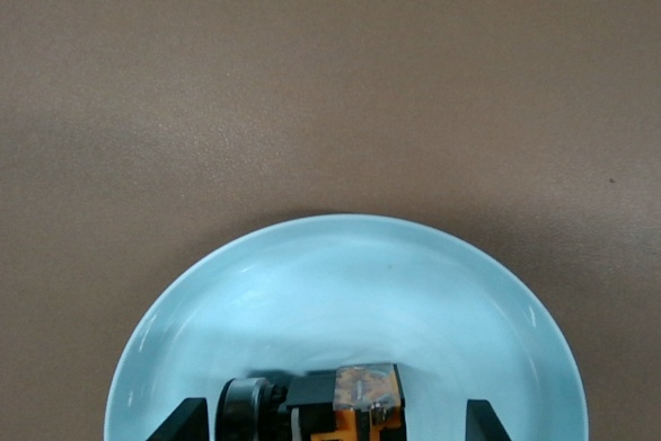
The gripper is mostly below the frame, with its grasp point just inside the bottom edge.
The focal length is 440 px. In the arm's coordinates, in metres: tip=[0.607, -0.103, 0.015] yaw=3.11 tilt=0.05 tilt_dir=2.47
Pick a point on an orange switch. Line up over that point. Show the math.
Orange switch: at (327, 424)
Going straight down, the gripper lands at: (337, 423)
Error right in the image: about -0.002 m
Error up in the image: about 0.007 m
Image right, in the arm's axes = (cos(yaw), sin(yaw)) = (cos(3.11), sin(3.11)) = (-1.000, 0.032)
Image up, in the arm's axes = (-sin(yaw), cos(yaw)) = (-0.032, -1.000)
Move = error right * image right + error up * image up = -0.002 * (-1.000, 0.032) + 0.007 * (-0.032, -1.000) = (0.002, -0.007) m
New position = tip + move = (0.607, -0.103) + (0.002, -0.007) = (0.609, -0.110) m
Distance to move = sqrt(0.002^2 + (-0.007)^2) = 0.007 m
Lined up before the move (within 0.02 m)? 0.007 < 0.02, so yes
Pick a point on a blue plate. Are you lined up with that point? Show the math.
Blue plate: at (340, 275)
Going straight down, the gripper lands at: (337, 423)
Error right in the image: about 0.002 m
Error up in the image: about 0.054 m
Image right, in the arm's axes = (cos(yaw), sin(yaw)) = (cos(3.11), sin(3.11)) = (-1.000, 0.032)
Image up, in the arm's axes = (-sin(yaw), cos(yaw)) = (-0.032, -1.000)
Move = error right * image right + error up * image up = 0.002 * (-1.000, 0.032) + 0.054 * (-0.032, -1.000) = (-0.004, -0.054) m
New position = tip + move = (0.607, -0.103) + (-0.004, -0.054) = (0.603, -0.157) m
Distance to move = sqrt((-0.004)^2 + (-0.054)^2) = 0.054 m
Lined up (within 0.02 m)? 0.054 >= 0.02, so no
